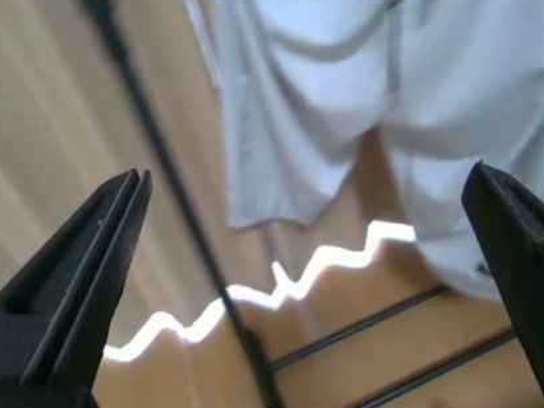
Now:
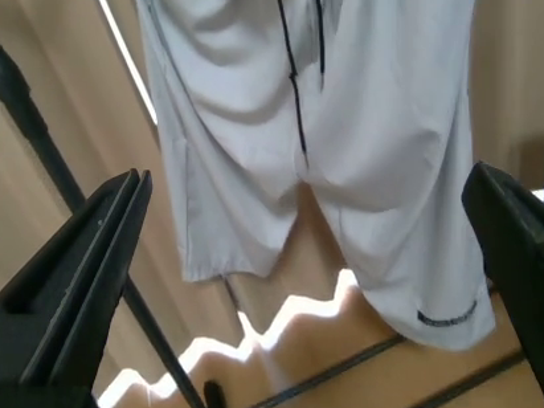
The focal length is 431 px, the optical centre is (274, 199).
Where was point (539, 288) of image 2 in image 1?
on the gripper
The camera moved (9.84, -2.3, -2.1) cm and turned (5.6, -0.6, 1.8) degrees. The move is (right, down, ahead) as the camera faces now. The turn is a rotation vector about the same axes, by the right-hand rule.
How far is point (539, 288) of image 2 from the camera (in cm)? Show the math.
Same point in image 1: it moves with the camera, so can't triangulate
Depth: about 10.4 cm
